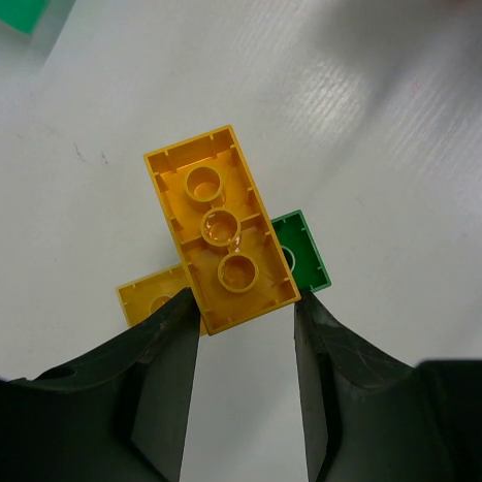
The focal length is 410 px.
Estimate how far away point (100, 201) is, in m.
0.257
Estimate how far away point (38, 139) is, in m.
0.251
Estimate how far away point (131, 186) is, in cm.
25.4
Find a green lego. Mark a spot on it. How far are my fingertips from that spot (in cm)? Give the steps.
Where the fingertips would meet: pixel (245, 297), depth: about 14.9 cm
Green lego: pixel (301, 253), depth: about 16.1 cm
Ahead = object depth - fingertip depth = 16.1 - 14.9 = 1.2 cm
Right of the fingertips: about 2.2 cm
Down from the fingertips: about -1.6 cm
Distance = sqrt(ahead^2 + right^2 + down^2) = sqrt(1.2^2 + 2.2^2 + (-1.6)^2) = 3.0 cm
